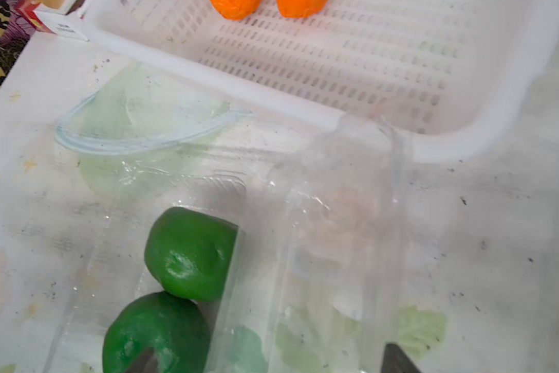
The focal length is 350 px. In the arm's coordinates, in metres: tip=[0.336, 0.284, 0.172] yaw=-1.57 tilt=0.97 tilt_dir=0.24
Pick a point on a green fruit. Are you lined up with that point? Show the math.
Green fruit: at (161, 322)
Going straight down, the gripper lands at: (346, 354)
Error right in the image ≈ -0.111 m
Error up in the image ≈ 0.016 m
Image right, in the arm's axes = (cos(yaw), sin(yaw)) = (cos(-1.57), sin(-1.57)) = (0.001, -1.000)
Image up, in the arm's axes = (-sin(yaw), cos(yaw)) = (1.000, 0.001)
Move = error right · image right + error up · image up = -0.111 · (0.001, -1.000) + 0.016 · (1.000, 0.001) = (0.016, 0.111) m
Goal = tip + move = (0.336, 0.284) + (0.016, 0.111) = (0.352, 0.395) m
Length of the move = √(0.016² + 0.111²) = 0.112 m
Lined up (within 0.02 m)? 0.112 ≥ 0.02, so no
